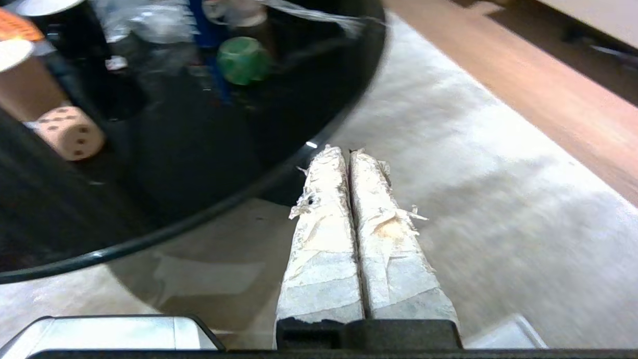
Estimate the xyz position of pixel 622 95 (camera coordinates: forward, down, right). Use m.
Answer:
(1.020, -0.257, 0.928)

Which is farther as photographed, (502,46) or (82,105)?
(502,46)

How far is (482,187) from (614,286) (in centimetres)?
32.1

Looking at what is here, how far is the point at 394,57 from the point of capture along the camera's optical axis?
1230 mm

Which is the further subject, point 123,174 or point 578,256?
point 578,256

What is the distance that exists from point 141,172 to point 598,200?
97.2 centimetres

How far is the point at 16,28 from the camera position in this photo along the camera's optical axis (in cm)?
63.0

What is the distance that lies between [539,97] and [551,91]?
0.05m

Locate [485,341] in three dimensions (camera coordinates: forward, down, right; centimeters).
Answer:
(62.8, 30.6, 31.3)

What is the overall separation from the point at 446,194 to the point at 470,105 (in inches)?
14.26

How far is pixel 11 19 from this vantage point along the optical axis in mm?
651

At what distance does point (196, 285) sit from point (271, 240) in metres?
0.20

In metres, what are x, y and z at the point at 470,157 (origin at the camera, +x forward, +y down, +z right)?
(0.914, -0.061, 0.412)

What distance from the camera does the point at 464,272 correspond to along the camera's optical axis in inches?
28.36

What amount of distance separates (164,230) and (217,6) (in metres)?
0.36

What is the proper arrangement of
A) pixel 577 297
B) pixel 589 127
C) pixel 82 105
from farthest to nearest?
pixel 589 127
pixel 577 297
pixel 82 105

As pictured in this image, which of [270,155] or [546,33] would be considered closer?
[270,155]

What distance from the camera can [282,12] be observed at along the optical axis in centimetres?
59.7

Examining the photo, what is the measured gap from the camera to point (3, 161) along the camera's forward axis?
0.42 m

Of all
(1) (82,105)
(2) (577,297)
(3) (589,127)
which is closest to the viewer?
(1) (82,105)

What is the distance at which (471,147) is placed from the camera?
0.94 m

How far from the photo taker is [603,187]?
2.695 feet

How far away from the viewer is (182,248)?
0.81m
